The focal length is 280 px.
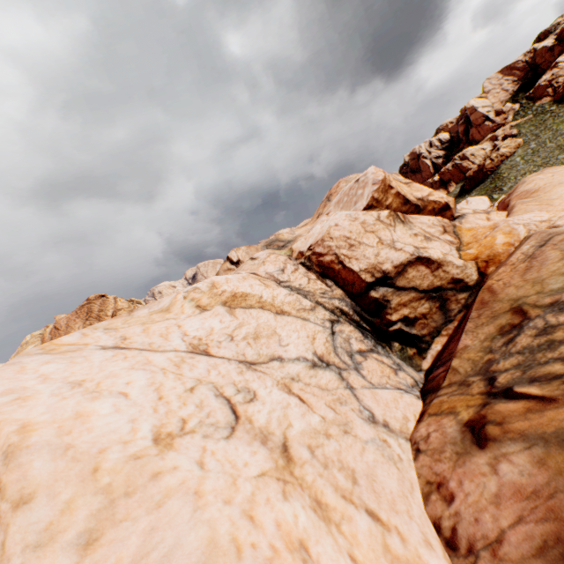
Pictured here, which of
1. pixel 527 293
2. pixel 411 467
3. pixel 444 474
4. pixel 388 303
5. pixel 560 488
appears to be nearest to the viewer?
pixel 560 488

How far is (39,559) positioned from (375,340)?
12.9m

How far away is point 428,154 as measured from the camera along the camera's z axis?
76750 mm

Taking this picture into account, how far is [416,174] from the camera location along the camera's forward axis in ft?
259

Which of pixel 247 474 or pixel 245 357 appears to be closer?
pixel 247 474

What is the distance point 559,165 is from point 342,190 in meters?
46.2

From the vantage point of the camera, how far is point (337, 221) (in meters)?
15.7

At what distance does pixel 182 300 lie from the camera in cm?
1151

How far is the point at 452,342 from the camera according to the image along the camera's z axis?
11.9 m

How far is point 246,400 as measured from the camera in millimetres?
7637

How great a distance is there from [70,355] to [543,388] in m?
11.4

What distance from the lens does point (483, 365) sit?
336 inches

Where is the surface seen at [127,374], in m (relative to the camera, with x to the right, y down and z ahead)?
(-3.82, 2.27, 6.96)

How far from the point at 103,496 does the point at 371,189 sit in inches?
723

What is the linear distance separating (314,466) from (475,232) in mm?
14486

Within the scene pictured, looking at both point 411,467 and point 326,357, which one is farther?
point 326,357

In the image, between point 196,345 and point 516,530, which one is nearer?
point 516,530

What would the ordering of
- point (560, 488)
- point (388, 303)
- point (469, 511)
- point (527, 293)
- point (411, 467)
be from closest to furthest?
point (560, 488), point (469, 511), point (411, 467), point (527, 293), point (388, 303)

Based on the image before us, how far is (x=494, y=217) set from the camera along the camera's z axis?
18938mm

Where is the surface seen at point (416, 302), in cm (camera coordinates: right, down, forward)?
(648, 100, 1360)

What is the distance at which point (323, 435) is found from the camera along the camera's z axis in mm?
7312

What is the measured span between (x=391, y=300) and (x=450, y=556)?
32.3ft

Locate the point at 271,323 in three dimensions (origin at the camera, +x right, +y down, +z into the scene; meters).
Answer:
(-0.42, 1.72, 11.61)
